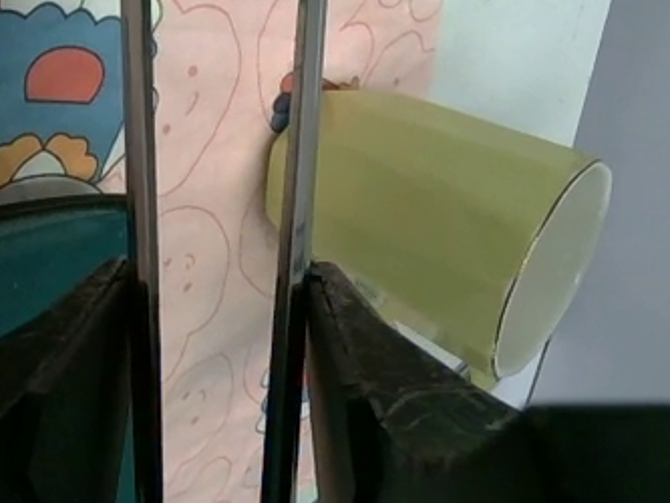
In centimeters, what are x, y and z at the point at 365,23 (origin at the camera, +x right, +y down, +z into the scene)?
(1.2, -9.5, 32.6)

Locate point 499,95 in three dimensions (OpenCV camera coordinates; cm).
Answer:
(9.6, -9.2, 47.1)

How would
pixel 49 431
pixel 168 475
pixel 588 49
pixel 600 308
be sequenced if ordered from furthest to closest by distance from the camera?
pixel 600 308 → pixel 588 49 → pixel 168 475 → pixel 49 431

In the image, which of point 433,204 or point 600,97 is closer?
point 433,204

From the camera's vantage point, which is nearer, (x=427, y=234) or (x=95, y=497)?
(x=95, y=497)

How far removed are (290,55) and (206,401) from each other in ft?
0.515

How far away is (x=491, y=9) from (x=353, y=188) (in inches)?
7.23

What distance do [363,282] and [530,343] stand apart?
0.065 metres

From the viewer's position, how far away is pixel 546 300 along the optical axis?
0.984 ft

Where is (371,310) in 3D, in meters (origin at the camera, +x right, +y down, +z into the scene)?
(0.005, 0.008, 0.117)

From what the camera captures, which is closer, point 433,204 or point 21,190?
point 21,190

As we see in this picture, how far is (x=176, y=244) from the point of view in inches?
11.30

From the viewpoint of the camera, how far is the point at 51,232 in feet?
0.682

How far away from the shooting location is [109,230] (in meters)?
0.224

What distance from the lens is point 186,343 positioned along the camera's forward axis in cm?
31.9

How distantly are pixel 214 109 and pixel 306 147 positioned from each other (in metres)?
0.141

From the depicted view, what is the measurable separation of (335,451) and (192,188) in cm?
19.9

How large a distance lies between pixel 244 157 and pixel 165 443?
5.14 inches

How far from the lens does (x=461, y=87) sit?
0.426 metres

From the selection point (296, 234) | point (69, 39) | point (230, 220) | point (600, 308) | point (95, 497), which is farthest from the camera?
point (600, 308)

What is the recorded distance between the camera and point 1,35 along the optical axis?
0.629 feet

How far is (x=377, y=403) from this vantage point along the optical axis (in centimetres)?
8.2

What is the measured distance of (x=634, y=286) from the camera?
2.342ft
